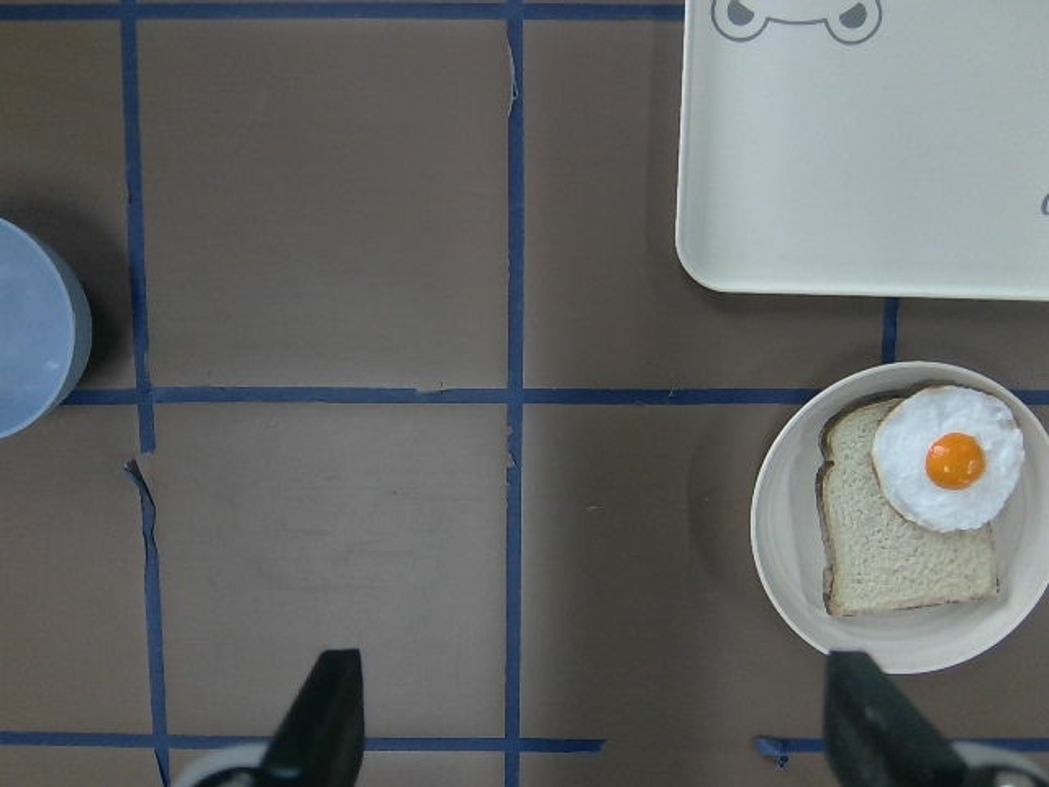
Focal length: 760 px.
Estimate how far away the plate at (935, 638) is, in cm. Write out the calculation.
Physical size ~ 19.8 cm
Opposite edges: (899, 363), (899, 673)
Apparent size = 673 - 363 = 310 px
Depth = focal length * physical size / apparent size = 760 * 19.8 / 310 = 48.5 cm
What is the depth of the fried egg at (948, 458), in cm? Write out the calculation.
Physical size ~ 9.0 cm
Opposite edges: (948, 386), (948, 530)
Apparent size = 530 - 386 = 144 px
Depth = focal length * physical size / apparent size = 760 * 9.0 / 144 = 47.5 cm
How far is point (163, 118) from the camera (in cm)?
47.3
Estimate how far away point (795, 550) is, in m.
0.491
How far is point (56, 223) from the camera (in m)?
0.479
